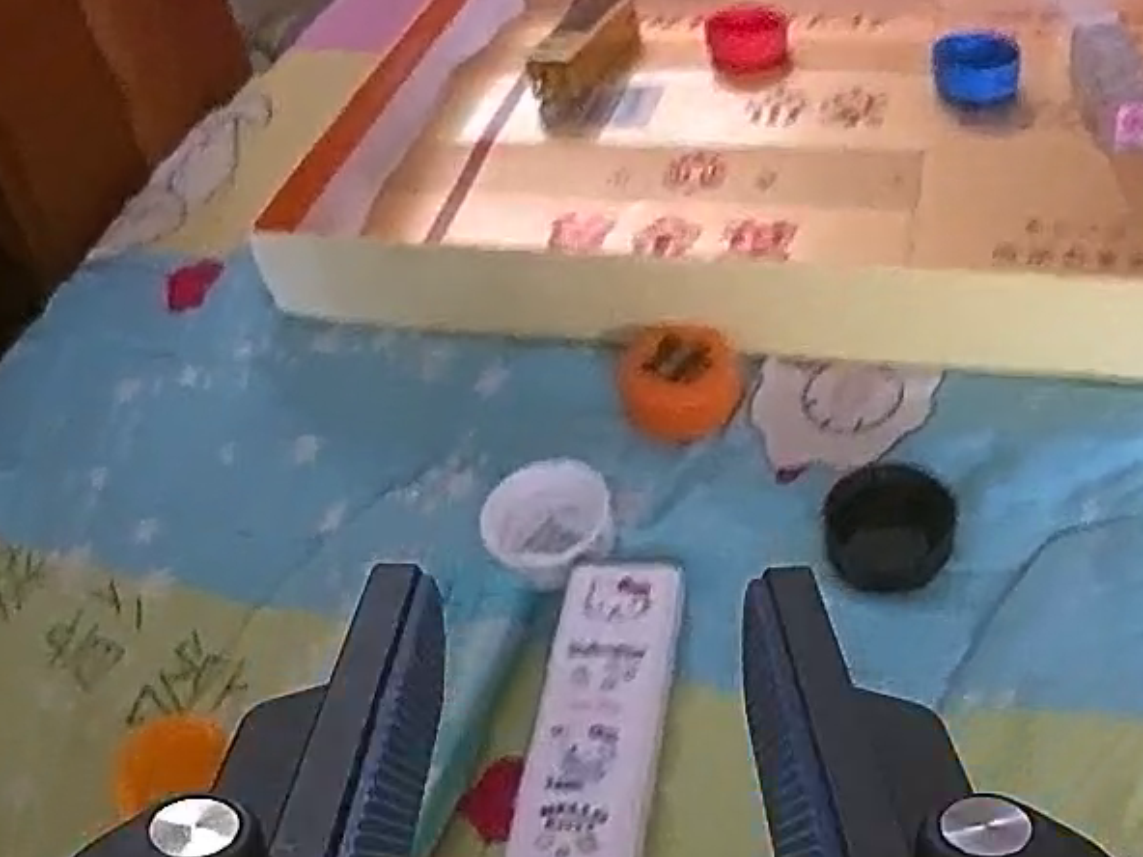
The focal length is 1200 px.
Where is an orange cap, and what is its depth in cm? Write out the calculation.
Position in the image: (678, 381)
Edge pixels: (616, 384), (746, 384)
Apparent size = 746 - 616 = 130 px
Real size ≈ 3.3 cm
Distance from the camera = focal length × real size / apparent size = 1200 × 3.3 / 130 = 30.5 cm
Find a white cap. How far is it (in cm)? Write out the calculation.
Position in the image: (549, 516)
Edge pixels: (491, 556), (605, 482)
Apparent size = √((605 - 491)² + (556 - 482)²) = 136 px
Real size ≈ 3.1 cm
Distance from the camera = focal length × real size / apparent size = 1200 × 3.1 / 136 = 27.4 cm
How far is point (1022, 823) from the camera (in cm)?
7.7
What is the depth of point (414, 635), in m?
0.108
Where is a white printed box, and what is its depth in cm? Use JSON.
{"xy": [597, 757], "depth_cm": 22.2}
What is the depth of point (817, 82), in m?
0.404
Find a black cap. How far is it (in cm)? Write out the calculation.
Position in the image: (891, 525)
Edge pixels: (821, 527), (956, 527)
Apparent size = 956 - 821 = 135 px
Real size ≈ 3.0 cm
Distance from the camera = focal length × real size / apparent size = 1200 × 3.0 / 135 = 26.7 cm
